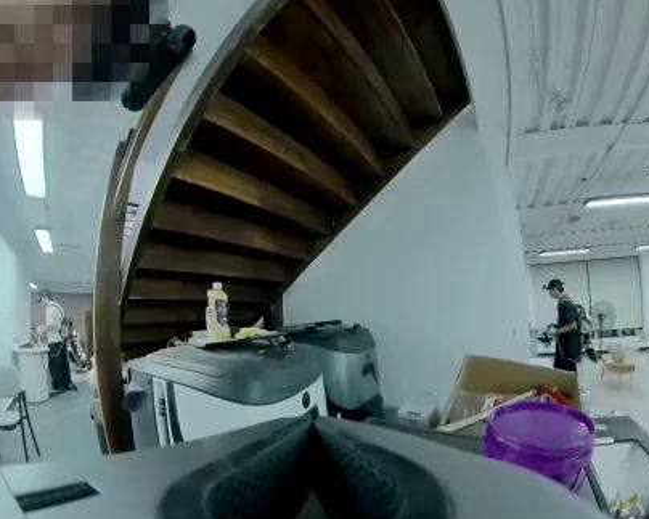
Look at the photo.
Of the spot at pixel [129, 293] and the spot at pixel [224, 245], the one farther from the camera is the spot at pixel [224, 245].
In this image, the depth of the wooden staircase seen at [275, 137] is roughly 1.13 m.
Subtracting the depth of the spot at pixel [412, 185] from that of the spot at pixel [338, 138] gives -0.34 m.
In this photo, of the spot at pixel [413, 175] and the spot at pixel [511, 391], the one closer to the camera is the spot at pixel [511, 391].
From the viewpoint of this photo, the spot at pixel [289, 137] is 1.23 m away.
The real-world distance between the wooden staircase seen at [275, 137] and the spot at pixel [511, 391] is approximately 1.62 m.
